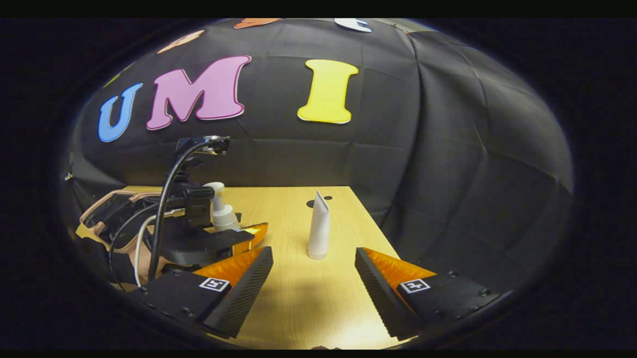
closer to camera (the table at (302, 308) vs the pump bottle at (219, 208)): table
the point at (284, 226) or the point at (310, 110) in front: point at (284, 226)
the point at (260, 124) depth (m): 0.443
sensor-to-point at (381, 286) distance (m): 0.070
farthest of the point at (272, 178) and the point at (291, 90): point at (272, 178)
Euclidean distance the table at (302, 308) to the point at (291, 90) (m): 0.555
